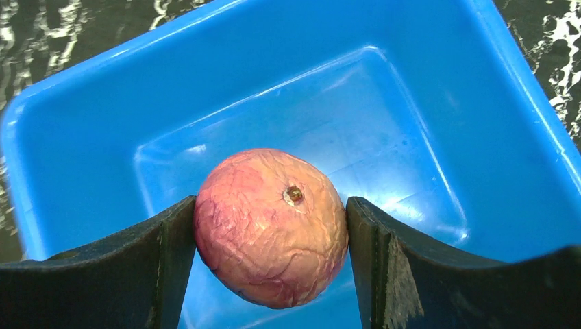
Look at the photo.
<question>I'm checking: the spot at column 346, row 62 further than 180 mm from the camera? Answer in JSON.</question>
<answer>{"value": true}</answer>
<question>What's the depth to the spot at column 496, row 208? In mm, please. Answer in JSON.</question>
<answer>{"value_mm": 258}</answer>
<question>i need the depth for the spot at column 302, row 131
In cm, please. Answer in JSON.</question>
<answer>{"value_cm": 33.5}</answer>
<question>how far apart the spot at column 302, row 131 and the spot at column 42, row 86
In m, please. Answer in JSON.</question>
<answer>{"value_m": 0.239}</answer>
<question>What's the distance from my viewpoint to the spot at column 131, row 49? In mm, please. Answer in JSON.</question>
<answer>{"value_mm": 237}</answer>
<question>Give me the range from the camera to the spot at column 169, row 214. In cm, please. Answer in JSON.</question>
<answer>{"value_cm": 11.3}</answer>
